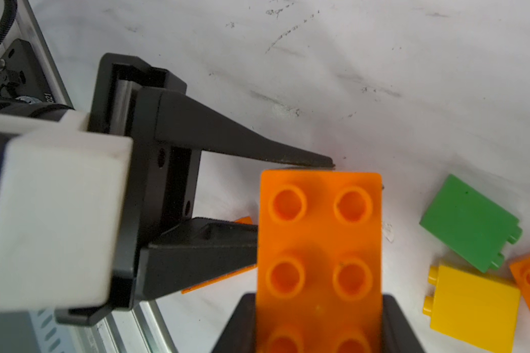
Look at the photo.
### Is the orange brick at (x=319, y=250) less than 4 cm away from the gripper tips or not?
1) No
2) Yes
2

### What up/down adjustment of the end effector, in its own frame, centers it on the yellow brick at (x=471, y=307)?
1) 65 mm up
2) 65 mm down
2

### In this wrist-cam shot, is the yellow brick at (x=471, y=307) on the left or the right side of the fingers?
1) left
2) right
2

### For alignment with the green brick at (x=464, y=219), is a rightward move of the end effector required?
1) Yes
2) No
1

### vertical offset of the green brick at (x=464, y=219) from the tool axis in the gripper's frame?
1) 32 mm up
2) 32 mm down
2

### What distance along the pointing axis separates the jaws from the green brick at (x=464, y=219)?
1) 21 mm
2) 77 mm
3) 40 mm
2

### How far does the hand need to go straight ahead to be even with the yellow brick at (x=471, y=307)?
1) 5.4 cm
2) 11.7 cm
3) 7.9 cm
1

